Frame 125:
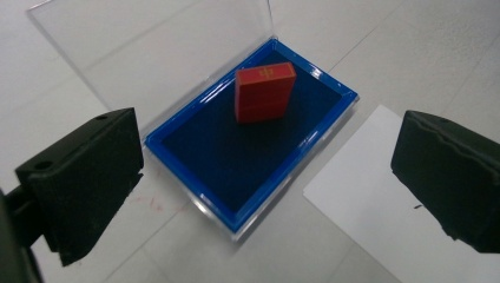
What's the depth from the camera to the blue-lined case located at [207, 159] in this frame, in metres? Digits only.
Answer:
0.16
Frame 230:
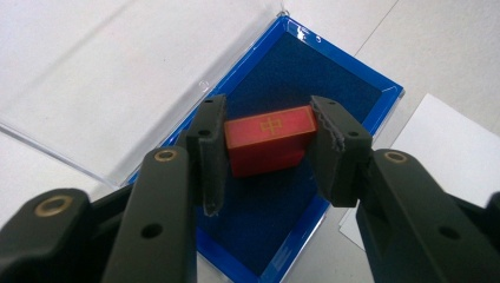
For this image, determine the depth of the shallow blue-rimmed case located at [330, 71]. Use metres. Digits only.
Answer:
0.15
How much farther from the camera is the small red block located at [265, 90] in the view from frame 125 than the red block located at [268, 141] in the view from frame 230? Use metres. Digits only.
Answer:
0.05
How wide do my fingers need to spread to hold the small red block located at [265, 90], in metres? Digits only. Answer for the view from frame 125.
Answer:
0.04
